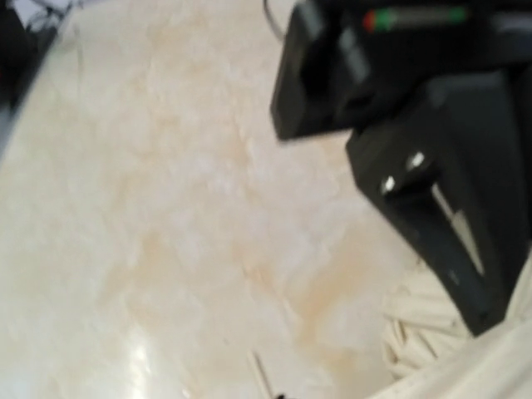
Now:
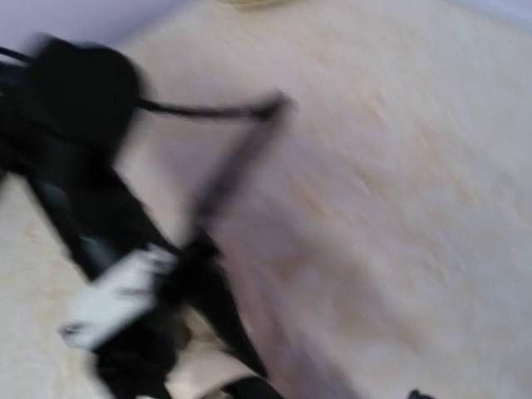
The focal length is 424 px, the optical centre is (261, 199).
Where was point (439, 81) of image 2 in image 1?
out of view
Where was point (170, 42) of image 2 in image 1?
out of view
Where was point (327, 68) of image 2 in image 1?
out of view
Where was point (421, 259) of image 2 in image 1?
out of view
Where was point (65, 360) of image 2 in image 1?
[126, 252]
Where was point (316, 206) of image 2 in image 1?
out of view
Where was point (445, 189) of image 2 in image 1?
out of view
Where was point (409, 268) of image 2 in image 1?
out of view
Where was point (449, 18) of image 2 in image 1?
out of view
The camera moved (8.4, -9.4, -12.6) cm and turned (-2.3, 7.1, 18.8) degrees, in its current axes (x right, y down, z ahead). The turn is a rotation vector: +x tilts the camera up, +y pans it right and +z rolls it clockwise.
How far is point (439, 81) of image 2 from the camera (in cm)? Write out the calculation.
In image 1: out of view, so can't triangulate
Estimated depth ≈ 39.5 cm
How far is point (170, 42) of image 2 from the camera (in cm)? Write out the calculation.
In image 1: out of view, so can't triangulate
Estimated depth ≈ 61.3 cm
